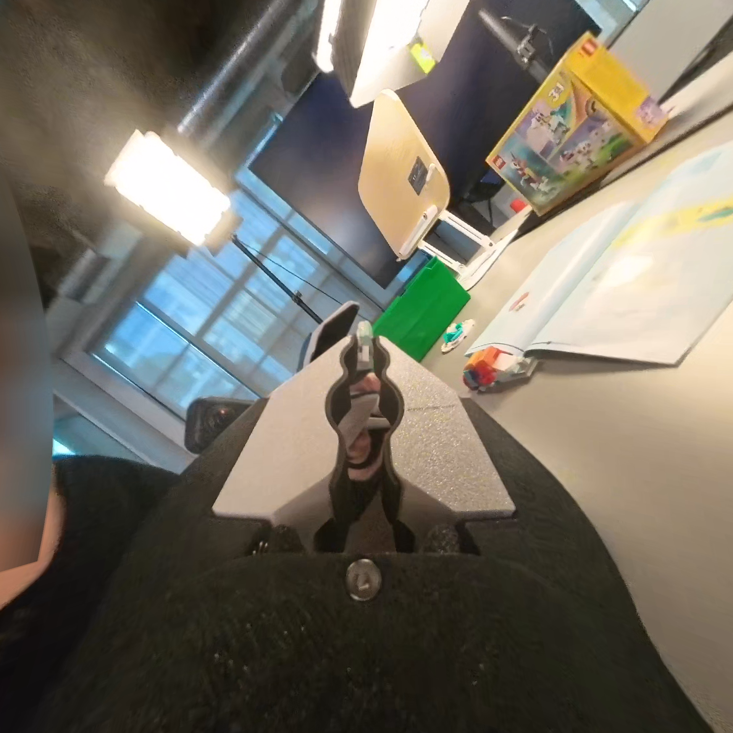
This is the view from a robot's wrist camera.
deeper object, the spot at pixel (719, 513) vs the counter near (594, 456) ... The counter near (594, 456)
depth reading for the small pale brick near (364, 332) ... 139 mm
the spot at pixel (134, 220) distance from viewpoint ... 1016 mm
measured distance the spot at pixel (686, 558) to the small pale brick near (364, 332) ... 132 mm
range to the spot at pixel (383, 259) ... 1707 mm
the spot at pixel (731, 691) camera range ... 73 mm
